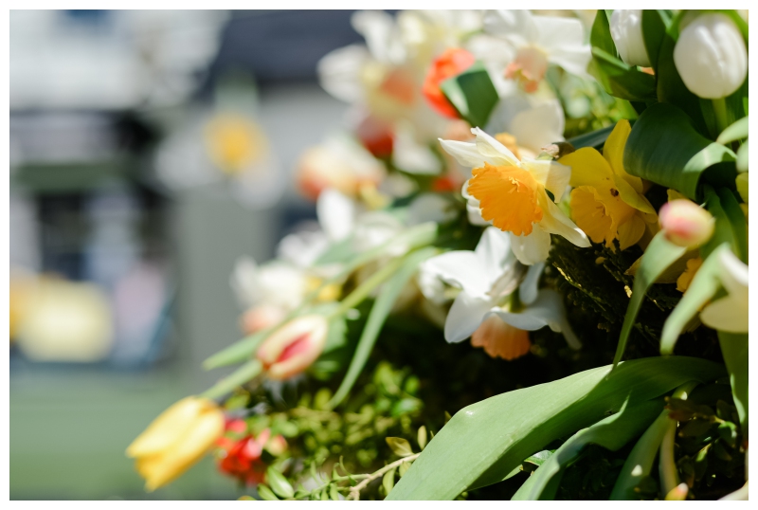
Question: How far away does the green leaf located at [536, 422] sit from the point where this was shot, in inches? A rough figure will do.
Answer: 18 in

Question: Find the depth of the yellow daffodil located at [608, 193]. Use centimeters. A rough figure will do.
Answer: 49 cm

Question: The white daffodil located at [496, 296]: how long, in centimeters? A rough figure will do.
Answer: 10 cm

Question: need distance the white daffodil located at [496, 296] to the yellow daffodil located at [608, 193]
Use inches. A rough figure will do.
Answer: 4 in

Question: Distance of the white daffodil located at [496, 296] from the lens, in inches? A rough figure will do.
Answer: 22 in

